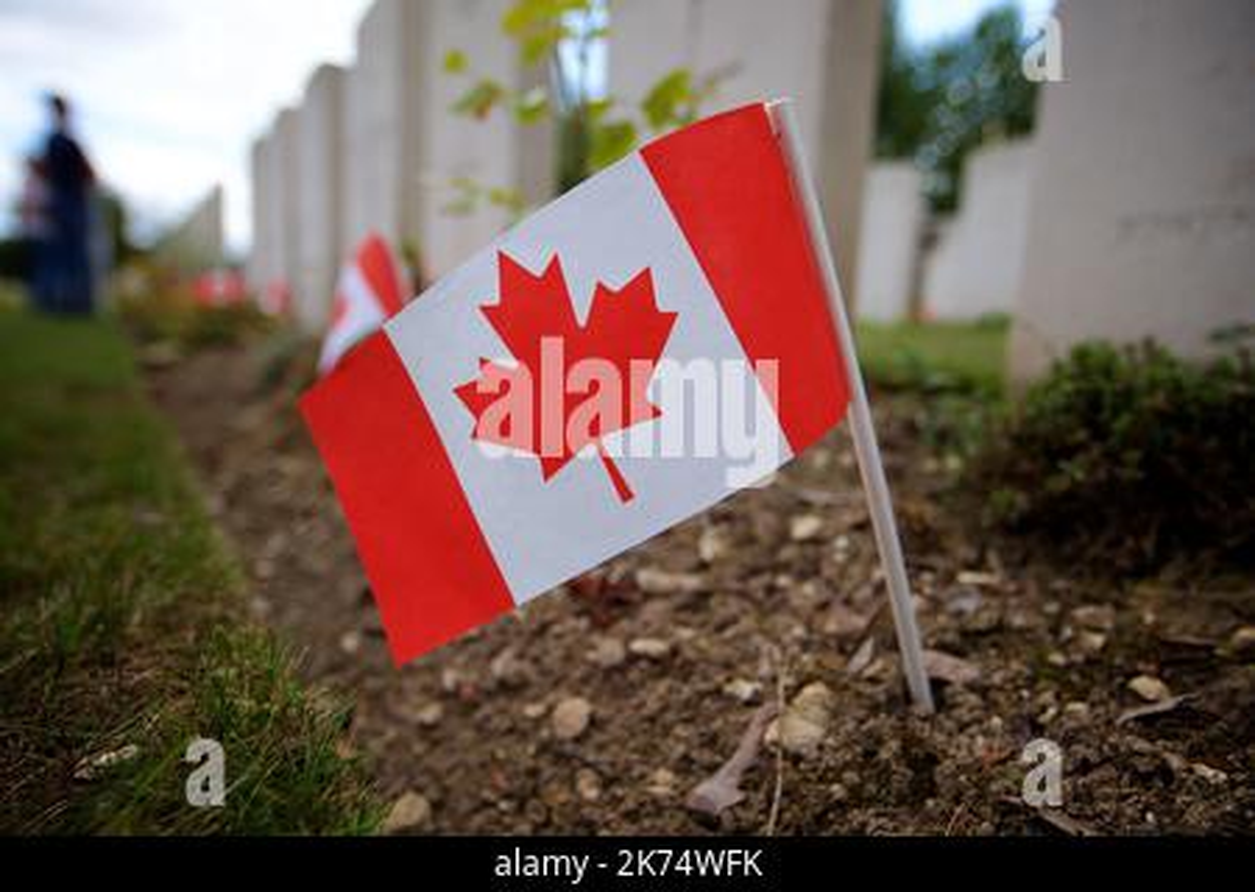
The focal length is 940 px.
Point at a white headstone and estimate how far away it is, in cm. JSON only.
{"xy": [319, 196], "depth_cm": 276.2}
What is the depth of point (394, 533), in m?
0.532
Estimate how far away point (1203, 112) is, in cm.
75.2
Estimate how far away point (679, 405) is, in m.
0.502
